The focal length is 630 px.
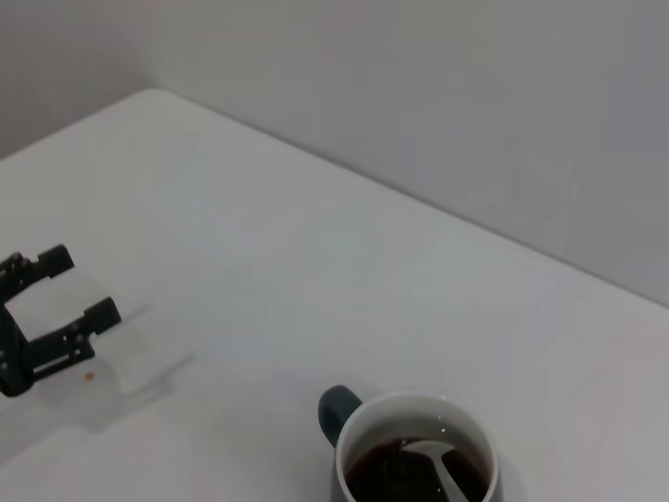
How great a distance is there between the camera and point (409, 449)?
336 millimetres

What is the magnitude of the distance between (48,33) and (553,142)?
68.6 cm

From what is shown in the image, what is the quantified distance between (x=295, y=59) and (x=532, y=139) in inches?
8.89

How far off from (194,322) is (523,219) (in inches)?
10.81

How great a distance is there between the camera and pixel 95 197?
0.616 m

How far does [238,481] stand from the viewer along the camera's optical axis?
1.299ft

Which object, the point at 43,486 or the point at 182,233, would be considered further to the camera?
the point at 182,233

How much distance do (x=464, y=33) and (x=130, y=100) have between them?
1.508 feet

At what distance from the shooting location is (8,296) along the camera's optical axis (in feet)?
1.322

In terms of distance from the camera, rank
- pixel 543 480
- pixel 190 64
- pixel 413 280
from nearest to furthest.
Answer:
pixel 543 480, pixel 413 280, pixel 190 64

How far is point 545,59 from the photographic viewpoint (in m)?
0.409

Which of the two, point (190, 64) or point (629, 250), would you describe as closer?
point (629, 250)

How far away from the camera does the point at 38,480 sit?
40.4 cm

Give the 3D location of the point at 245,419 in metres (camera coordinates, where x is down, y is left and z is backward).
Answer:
(0.113, 0.065, -0.427)

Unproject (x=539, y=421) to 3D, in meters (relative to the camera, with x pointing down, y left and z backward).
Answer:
(0.111, -0.130, -0.418)

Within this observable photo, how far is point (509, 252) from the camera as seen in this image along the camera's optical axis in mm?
530

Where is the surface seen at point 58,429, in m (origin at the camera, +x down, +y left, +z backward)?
(0.119, 0.191, -0.430)

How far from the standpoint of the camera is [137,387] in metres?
0.451

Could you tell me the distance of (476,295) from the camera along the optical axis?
0.498 meters

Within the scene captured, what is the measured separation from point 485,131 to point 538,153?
0.043 metres

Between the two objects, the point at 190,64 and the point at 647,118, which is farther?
the point at 190,64

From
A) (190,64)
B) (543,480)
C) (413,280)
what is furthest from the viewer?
(190,64)

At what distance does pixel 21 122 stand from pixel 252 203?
713mm
